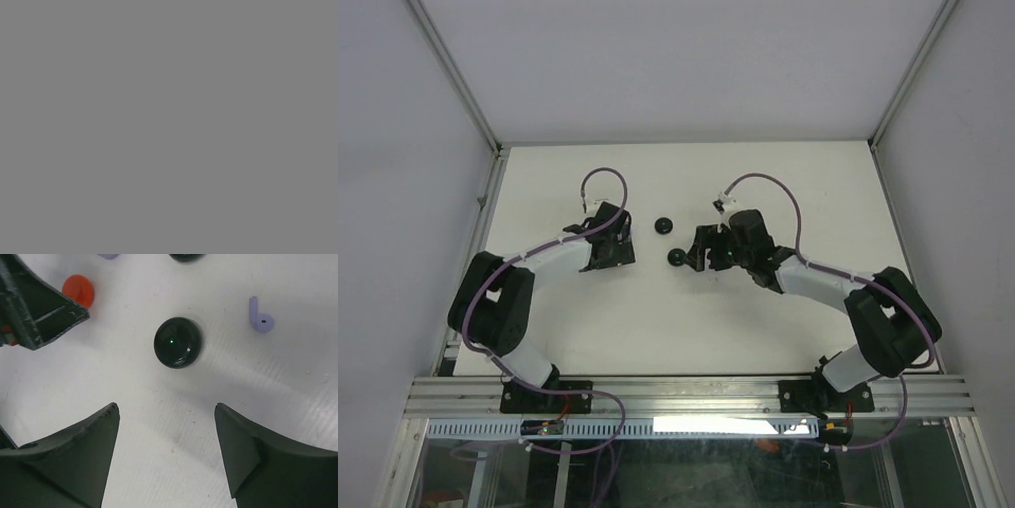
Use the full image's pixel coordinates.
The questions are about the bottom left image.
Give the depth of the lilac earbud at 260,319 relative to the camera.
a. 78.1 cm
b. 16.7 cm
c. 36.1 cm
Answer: b. 16.7 cm
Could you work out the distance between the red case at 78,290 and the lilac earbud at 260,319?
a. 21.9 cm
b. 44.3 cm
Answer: a. 21.9 cm
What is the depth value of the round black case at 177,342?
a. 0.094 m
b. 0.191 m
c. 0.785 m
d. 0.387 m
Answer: b. 0.191 m
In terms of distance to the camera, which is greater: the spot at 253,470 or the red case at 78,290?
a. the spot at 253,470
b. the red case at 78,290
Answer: b. the red case at 78,290
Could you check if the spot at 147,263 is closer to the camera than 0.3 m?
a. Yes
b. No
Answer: a. Yes
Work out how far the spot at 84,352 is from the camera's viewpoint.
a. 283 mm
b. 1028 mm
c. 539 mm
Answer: a. 283 mm
